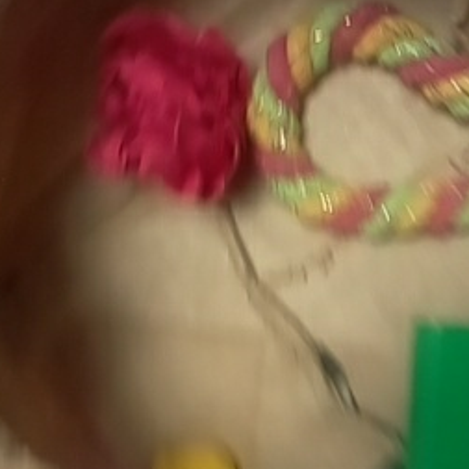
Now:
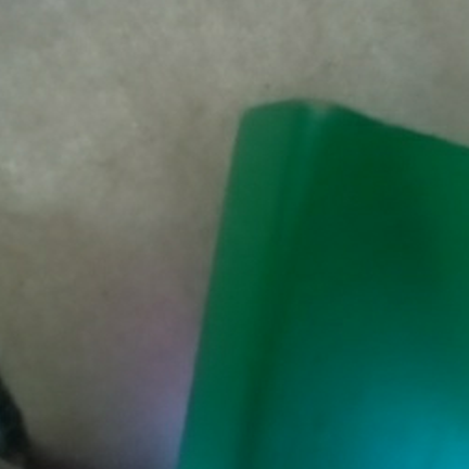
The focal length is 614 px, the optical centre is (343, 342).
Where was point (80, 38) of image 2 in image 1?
[363, 298]
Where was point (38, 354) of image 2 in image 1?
[357, 382]
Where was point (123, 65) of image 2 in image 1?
[375, 303]
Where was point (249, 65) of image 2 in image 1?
[407, 298]
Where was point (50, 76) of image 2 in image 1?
[356, 308]
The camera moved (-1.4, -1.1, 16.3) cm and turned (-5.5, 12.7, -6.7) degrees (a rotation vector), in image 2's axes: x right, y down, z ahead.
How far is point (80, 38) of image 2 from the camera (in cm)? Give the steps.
Match in image 1: (363, 298)
Lens distortion: too large to triangulate
Depth ≈ 5.6 cm
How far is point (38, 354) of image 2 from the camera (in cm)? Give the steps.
Match in image 1: (357, 382)
Lens distortion: too large to triangulate
Depth ≈ 6.4 cm
